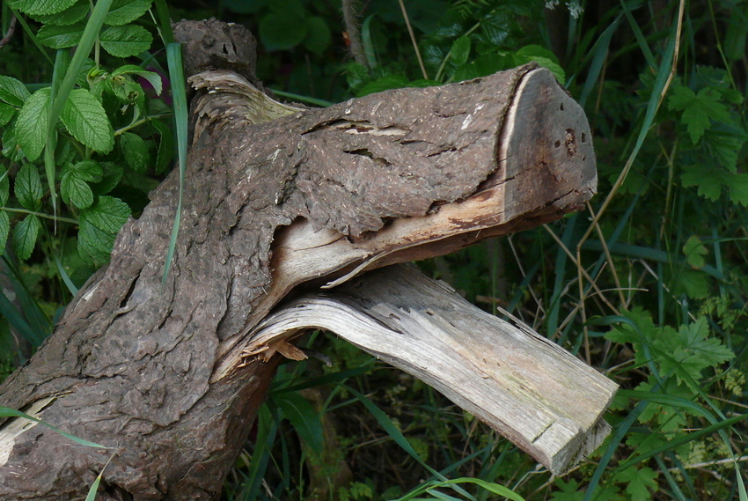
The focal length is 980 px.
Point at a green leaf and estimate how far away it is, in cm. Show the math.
Location: (33, 123)
Edges: (29, 160), (40, 89)
Span in the image = sqrt((40 - 29)^2 + (160 - 89)^2) = 72 px
Real span: about 4.7 cm
Distance = focal length * real span / span in the image = 980 * 4.7 / 72 = 64.0 cm
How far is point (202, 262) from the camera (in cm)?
65.0
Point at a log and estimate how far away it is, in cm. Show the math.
Location: (459, 357)
Edges: (306, 294), (607, 426)
Span in the image = sqrt((607 - 306)^2 + (426 - 294)^2) = 329 px
Real span: about 20.2 cm
Distance = focal length * real span / span in the image = 980 * 20.2 / 329 = 60.2 cm
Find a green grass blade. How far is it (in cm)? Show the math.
Location: (180, 138)
Edges: (165, 284), (179, 45)
Span in the image = sqrt((179 - 165)^2 + (284 - 45)^2) = 239 px
Real span: about 15.3 cm
Distance = focal length * real span / span in the image = 980 * 15.3 / 239 = 62.7 cm
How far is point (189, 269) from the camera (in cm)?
65.3
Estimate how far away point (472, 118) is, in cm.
53.9
